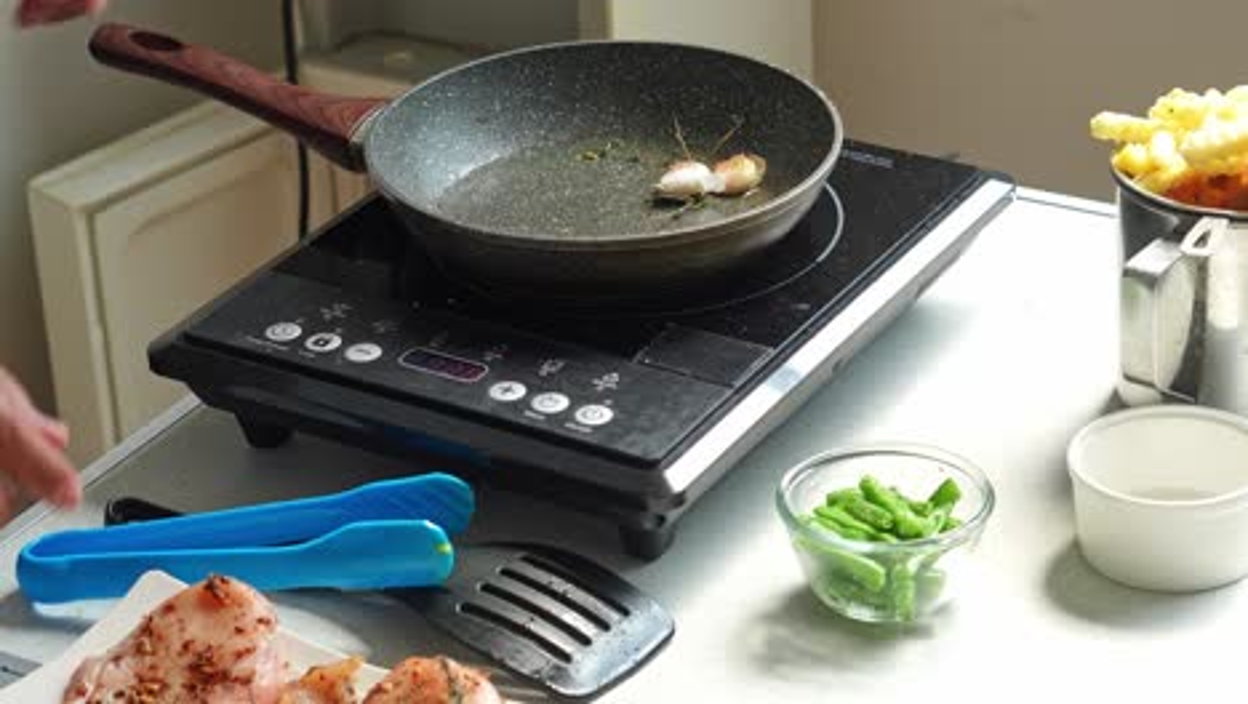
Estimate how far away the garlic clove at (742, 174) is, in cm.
154.2
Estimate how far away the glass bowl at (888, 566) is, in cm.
132.2
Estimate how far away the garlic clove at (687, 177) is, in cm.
153.0
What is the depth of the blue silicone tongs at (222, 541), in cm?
135.6
